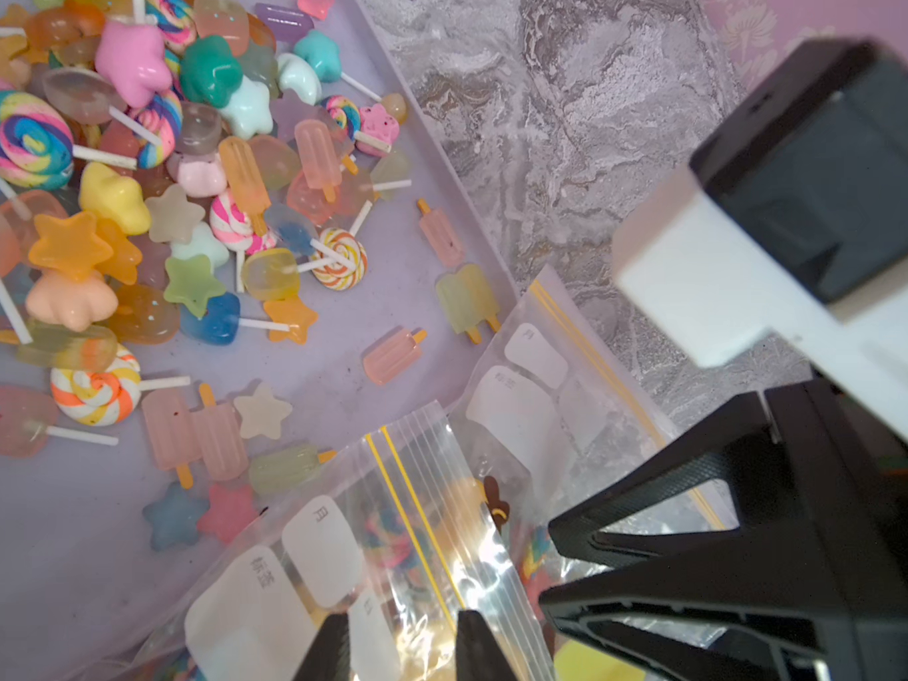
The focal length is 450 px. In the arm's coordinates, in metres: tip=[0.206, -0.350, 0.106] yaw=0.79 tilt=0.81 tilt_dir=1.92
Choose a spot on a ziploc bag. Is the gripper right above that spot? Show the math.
Ziploc bag: at (381, 544)
Spot straight below the gripper: (348, 595)
Gap right in the picture ~ 0.011 m
Gap up in the picture ~ 0.012 m
Picture right, in the arm's axes = (cos(yaw), sin(yaw)) = (cos(0.79), sin(0.79)) = (0.704, 0.710)
Picture up, in the arm's axes = (-sin(yaw), cos(yaw)) = (-0.710, 0.704)
Move = gap right * picture right + gap up * picture up = 0.011 * (0.704, 0.710) + 0.012 * (-0.710, 0.704) = (-0.001, 0.016) m
Target = tip + move = (0.206, -0.350) + (-0.001, 0.016) = (0.205, -0.334) m
Length of the move = sqrt((-0.001)**2 + 0.016**2) = 0.016 m
Lined up (within 0.02 m)? 0.016 < 0.02, so yes
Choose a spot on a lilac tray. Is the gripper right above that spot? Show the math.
Lilac tray: at (17, 542)
Spot straight below the gripper: (348, 595)
Gap right in the picture ~ -0.095 m
Gap up in the picture ~ 0.013 m
Picture right, in the arm's axes = (cos(yaw), sin(yaw)) = (cos(0.79), sin(0.79)) = (0.704, 0.710)
Picture up, in the arm's axes = (-sin(yaw), cos(yaw)) = (-0.710, 0.704)
Move = gap right * picture right + gap up * picture up = -0.095 * (0.704, 0.710) + 0.013 * (-0.710, 0.704) = (-0.076, -0.058) m
Target = tip + move = (0.206, -0.350) + (-0.076, -0.058) = (0.130, -0.408) m
Length of the move = sqrt((-0.076)**2 + (-0.058)**2) = 0.096 m
Lined up (within 0.02 m)? 0.096 >= 0.02, so no
